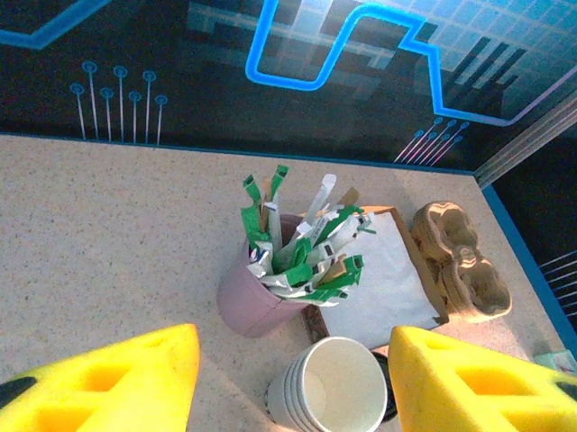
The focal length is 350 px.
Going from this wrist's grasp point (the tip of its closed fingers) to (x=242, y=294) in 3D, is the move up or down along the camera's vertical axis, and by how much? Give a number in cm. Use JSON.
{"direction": "down", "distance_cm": 5.3}

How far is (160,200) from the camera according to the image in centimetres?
53.1

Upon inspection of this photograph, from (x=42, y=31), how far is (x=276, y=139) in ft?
1.21

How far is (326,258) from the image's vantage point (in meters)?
0.32

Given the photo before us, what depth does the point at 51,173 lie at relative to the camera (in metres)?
0.49

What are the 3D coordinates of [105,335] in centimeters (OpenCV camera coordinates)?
(-21.7, 14.3, 41.4)

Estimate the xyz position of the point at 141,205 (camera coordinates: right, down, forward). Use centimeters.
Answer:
(-21.7, -1.5, 51.6)

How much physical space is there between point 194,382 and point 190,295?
0.40m

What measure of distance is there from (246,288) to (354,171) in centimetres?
42.5

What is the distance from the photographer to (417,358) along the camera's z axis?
74mm

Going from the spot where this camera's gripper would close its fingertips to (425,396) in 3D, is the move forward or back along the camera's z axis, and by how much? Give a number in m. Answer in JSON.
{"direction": "back", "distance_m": 0.023}

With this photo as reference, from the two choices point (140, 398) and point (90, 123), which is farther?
point (90, 123)

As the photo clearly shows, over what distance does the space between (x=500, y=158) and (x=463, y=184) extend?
111mm

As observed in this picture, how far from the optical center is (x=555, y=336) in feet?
2.22

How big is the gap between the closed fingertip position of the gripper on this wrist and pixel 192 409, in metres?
0.39

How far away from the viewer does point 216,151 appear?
63.3cm

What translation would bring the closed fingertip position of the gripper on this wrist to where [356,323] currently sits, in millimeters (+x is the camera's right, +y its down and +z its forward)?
(97, 122, 412)

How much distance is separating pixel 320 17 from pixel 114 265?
429 millimetres

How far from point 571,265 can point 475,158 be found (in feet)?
1.00

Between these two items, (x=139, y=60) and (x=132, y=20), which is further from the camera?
(x=139, y=60)

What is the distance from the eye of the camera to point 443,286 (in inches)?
23.13

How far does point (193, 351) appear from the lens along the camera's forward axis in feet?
0.30

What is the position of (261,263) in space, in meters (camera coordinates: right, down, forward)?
(-0.023, 0.042, 0.309)

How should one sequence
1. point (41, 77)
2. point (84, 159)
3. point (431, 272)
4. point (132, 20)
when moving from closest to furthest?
point (132, 20) → point (41, 77) → point (84, 159) → point (431, 272)

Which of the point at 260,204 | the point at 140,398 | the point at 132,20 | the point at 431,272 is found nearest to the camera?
the point at 140,398

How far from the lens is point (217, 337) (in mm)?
458

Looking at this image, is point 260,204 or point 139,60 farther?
point 139,60
